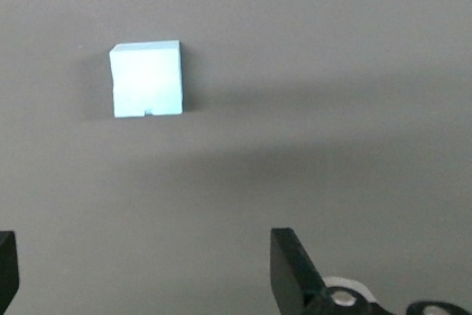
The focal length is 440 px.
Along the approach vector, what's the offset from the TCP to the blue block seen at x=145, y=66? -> roughly 21.2 cm
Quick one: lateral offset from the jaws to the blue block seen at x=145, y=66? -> left by 1.3 cm
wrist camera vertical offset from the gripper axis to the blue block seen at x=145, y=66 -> up by 6.7 cm
